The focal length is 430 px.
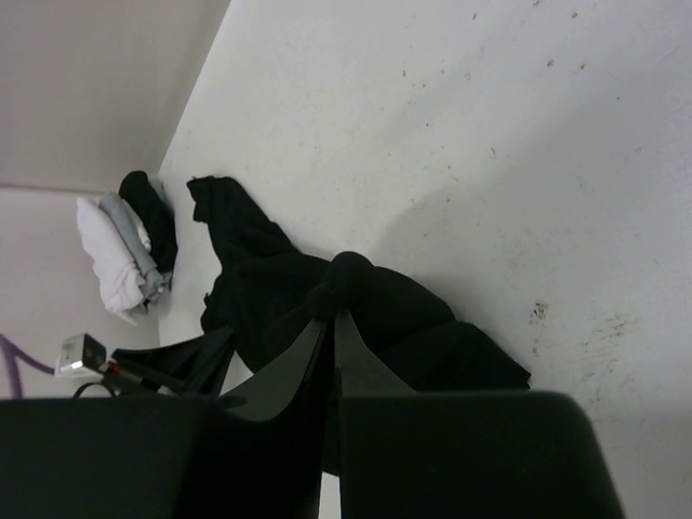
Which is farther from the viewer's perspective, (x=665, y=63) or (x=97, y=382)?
(x=97, y=382)

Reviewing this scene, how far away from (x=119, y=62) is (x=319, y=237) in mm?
450

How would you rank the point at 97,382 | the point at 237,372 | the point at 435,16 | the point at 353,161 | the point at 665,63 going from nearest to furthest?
the point at 665,63 < the point at 435,16 < the point at 353,161 < the point at 97,382 < the point at 237,372

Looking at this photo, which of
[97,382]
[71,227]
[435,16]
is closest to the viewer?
[435,16]

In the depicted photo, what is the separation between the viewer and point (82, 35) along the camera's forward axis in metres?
0.519

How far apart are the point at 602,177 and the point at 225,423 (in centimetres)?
17.8

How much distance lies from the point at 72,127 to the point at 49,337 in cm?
36.5

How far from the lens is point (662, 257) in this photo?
15.2 centimetres

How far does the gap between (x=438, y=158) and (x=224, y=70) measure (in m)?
0.366

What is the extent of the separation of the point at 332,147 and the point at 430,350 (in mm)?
180

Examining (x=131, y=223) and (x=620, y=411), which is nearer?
(x=620, y=411)

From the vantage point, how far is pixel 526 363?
195 mm

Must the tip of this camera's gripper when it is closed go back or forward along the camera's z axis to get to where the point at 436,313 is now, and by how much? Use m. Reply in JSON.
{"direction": "forward", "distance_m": 0.067}

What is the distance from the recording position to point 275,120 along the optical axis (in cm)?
39.0

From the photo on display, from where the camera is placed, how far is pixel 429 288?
0.242 meters

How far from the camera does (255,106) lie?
16.72 inches

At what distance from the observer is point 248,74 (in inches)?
17.27

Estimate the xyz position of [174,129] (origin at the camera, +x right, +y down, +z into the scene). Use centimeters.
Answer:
(-27.4, -21.3, 66.9)

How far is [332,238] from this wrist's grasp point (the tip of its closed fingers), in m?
0.175

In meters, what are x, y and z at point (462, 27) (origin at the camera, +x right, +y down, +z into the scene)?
(0.060, -0.124, 0.221)

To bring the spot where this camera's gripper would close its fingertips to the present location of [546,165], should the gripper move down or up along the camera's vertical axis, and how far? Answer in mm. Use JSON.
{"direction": "up", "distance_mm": 62}

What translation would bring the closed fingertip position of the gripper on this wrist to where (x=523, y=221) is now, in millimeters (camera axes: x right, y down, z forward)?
(86, -39, 46)

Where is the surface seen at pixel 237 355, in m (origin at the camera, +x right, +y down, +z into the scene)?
(-0.122, 0.102, 0.471)

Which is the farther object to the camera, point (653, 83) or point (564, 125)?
point (564, 125)

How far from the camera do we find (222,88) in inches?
19.67

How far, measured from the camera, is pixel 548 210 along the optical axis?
0.609 ft

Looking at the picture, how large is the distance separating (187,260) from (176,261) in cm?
6.1
